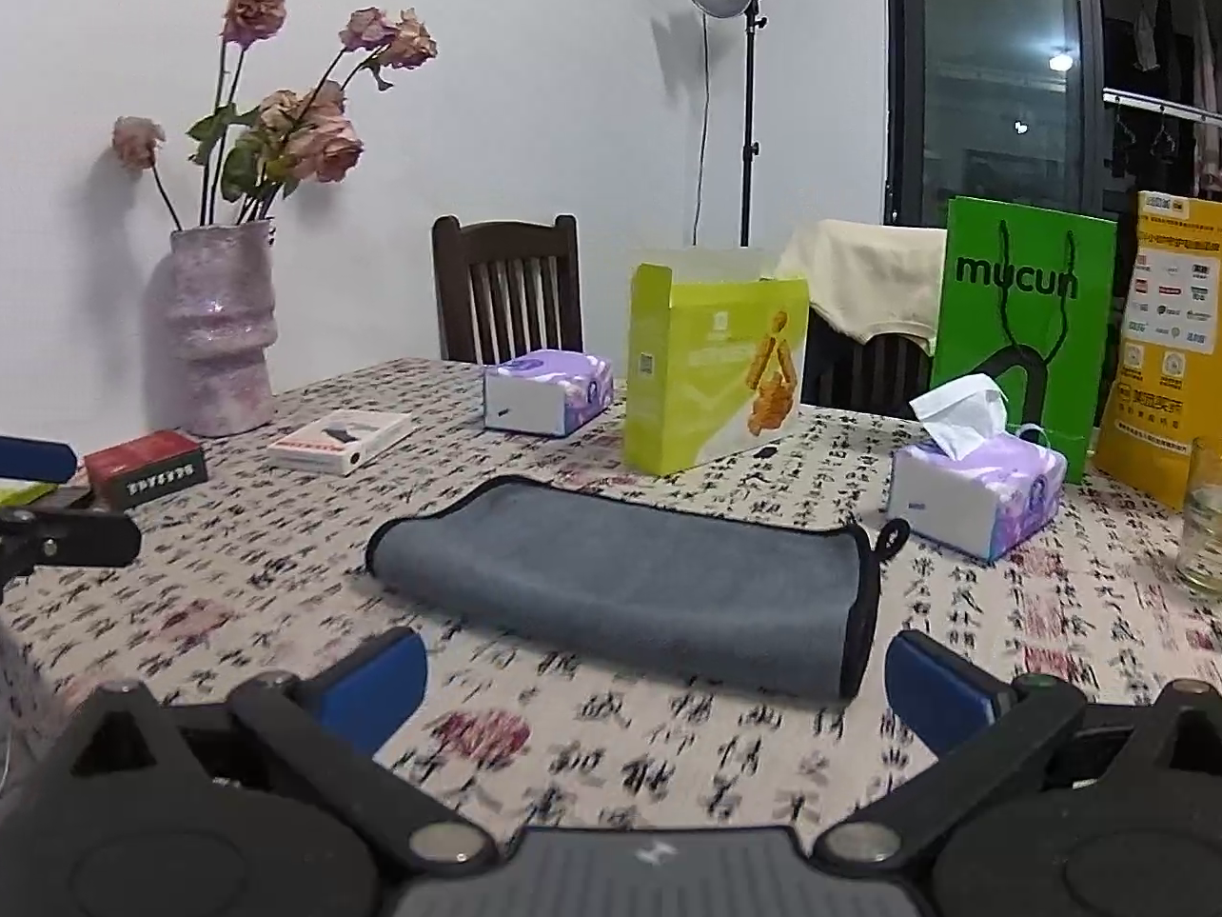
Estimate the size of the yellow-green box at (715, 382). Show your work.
True size ≈ 19.3 cm
Opposite edges: (711, 459), (722, 252)
Apparent size = sqrt((722 - 711)^2 + (459 - 252)^2) = 207 px
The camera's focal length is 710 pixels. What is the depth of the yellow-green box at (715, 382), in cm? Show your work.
Distance = focal length * true size / apparent size = 710 * 19.3 / 207 = 66.2 cm
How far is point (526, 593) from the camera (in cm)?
37.6
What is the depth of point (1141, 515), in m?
0.557
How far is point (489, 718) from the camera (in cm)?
31.3
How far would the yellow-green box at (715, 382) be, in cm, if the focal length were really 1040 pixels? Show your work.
Distance = focal length * true size / apparent size = 1040 * 19.3 / 207 = 97.0 cm
